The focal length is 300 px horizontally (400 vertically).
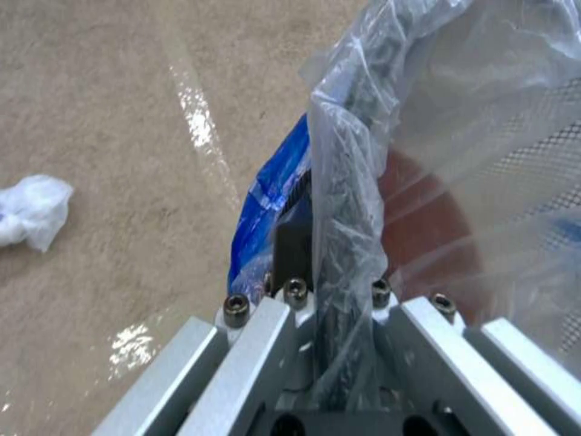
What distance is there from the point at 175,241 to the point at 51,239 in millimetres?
155

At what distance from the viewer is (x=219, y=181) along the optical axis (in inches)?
18.56

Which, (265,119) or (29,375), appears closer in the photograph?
(29,375)

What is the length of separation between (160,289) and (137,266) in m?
0.040

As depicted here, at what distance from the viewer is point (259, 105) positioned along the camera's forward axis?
53.8cm

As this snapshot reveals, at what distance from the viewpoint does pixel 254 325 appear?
80 mm

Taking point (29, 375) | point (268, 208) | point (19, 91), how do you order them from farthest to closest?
1. point (19, 91)
2. point (29, 375)
3. point (268, 208)

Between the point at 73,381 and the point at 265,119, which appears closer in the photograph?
the point at 73,381

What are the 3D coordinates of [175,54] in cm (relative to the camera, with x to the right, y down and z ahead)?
(-21.4, -22.5, 54.5)

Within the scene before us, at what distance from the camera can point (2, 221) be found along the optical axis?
1.179 feet

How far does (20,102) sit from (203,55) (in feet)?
0.956

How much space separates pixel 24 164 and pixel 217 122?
0.282 m

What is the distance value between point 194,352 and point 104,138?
48.8 centimetres

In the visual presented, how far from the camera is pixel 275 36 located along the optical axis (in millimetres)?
606

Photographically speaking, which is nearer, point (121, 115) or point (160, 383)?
point (160, 383)

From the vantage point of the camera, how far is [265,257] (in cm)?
12.8

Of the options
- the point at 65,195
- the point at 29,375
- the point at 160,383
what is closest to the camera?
the point at 160,383

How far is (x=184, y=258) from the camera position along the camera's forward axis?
0.420 metres

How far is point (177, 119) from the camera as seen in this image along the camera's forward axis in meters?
0.497

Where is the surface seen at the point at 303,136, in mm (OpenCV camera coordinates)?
(5, -27, 135)

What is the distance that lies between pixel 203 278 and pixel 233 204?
9.7 centimetres

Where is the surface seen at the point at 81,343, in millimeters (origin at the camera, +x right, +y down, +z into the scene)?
(-260, 118, 362)

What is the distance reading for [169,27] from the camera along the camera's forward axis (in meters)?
0.565
